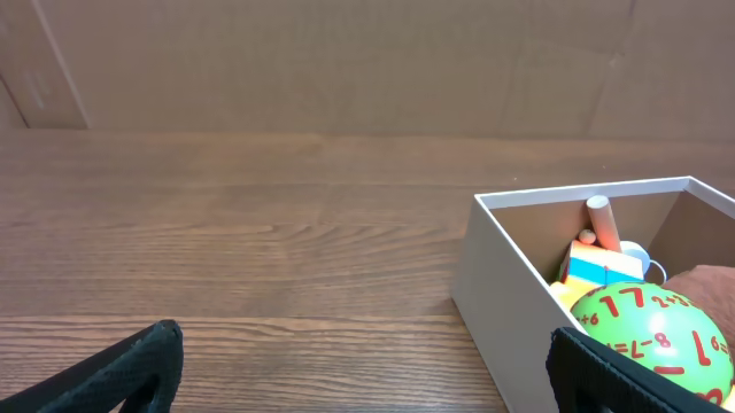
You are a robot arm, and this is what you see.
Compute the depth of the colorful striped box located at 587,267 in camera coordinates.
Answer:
around 27.4 centimeters
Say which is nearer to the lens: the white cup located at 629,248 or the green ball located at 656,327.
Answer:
the green ball
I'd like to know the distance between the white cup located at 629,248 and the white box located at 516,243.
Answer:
around 9.7 centimeters
